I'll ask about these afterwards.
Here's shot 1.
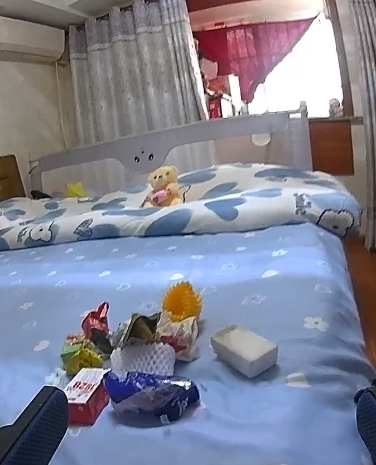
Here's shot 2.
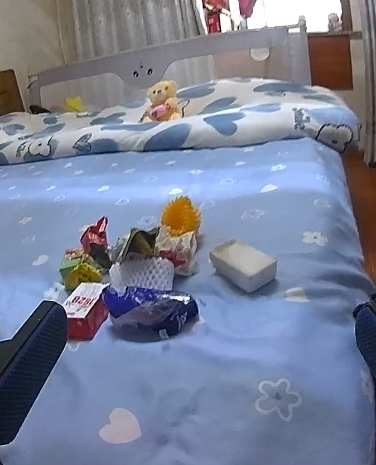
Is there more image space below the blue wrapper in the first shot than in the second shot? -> no
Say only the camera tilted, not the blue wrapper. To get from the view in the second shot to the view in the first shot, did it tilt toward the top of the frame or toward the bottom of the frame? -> toward the top of the frame
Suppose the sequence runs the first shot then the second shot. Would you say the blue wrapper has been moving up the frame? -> yes
